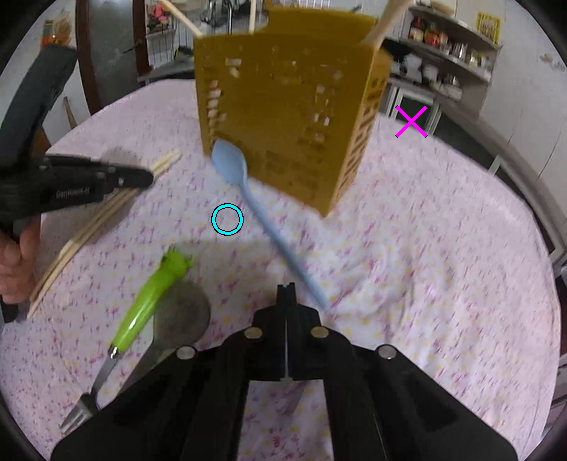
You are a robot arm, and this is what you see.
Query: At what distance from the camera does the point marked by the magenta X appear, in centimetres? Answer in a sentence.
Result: That's 100.0cm.
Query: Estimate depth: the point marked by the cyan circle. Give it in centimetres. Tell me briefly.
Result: Somewhere near 17.7cm.
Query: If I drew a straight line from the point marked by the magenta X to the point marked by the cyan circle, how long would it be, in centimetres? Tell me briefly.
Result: approx 131.4cm
